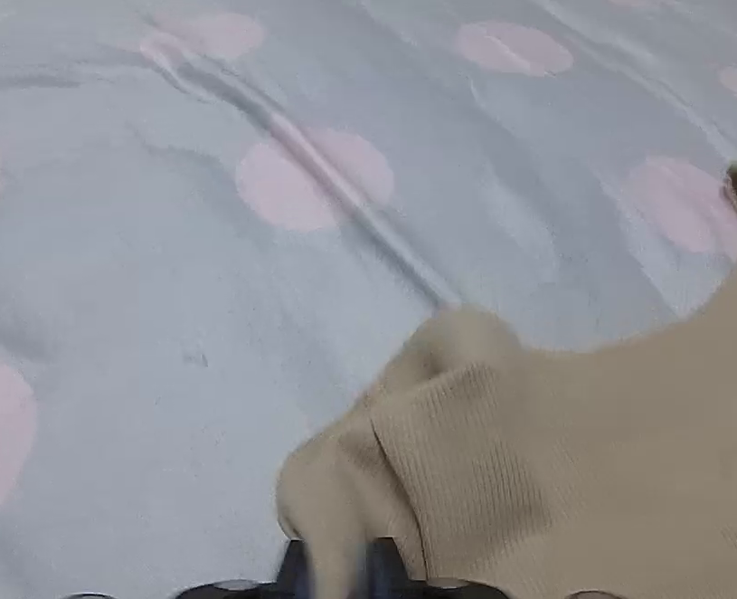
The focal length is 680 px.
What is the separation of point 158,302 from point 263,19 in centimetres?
22.2

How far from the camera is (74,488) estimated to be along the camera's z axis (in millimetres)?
172

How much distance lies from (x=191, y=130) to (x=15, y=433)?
0.515ft

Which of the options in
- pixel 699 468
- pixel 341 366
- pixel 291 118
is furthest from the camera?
pixel 291 118

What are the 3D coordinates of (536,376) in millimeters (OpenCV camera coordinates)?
(48, 21, 188)

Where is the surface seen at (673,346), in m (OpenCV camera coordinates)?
(0.102, 0.013, 0.210)

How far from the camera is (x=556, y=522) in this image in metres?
0.160

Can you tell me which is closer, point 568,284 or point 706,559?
point 706,559

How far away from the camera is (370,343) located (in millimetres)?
211

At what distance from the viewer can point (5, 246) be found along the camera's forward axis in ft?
0.773

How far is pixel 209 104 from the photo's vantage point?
0.301 metres

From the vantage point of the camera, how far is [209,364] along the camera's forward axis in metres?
0.202

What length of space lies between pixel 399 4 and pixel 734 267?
0.253m

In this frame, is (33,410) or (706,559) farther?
(33,410)

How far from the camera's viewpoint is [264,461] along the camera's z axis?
18.1 centimetres

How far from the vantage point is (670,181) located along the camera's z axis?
285mm

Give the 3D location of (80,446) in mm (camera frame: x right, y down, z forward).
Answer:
(-84, 41, 181)

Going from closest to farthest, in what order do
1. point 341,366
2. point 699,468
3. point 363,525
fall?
point 363,525 < point 699,468 < point 341,366

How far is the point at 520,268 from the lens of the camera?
0.781 feet

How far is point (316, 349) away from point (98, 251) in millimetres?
94

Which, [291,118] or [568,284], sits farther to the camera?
[291,118]

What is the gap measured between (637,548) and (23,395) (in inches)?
7.29

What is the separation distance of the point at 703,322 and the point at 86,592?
216 mm
